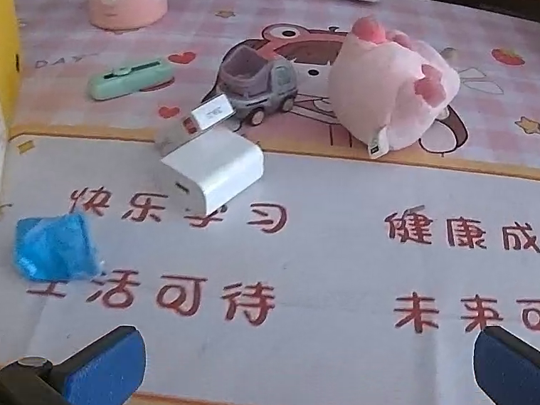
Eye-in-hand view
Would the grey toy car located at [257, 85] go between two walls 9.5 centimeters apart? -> yep
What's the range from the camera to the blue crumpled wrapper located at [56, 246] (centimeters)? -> 26 centimeters
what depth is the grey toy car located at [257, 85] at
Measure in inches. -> 14 inches
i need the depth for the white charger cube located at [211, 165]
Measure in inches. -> 12 inches
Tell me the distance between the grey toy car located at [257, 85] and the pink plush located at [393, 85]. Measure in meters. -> 0.10 meters
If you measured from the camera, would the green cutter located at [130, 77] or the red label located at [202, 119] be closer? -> the red label
